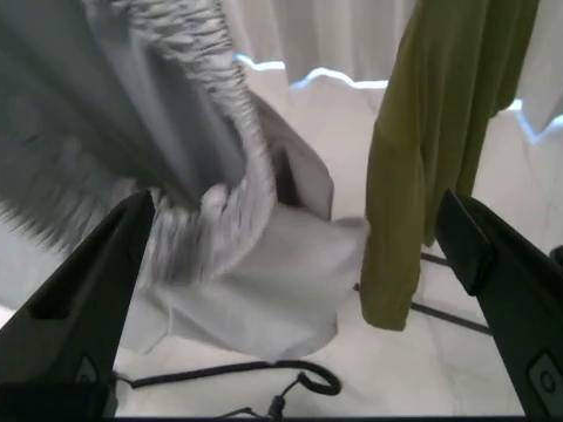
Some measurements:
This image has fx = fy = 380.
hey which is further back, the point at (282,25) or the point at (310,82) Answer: The point at (310,82)
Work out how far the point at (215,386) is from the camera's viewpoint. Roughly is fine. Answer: About 1.0 meters
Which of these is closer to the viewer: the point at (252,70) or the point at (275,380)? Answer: The point at (275,380)
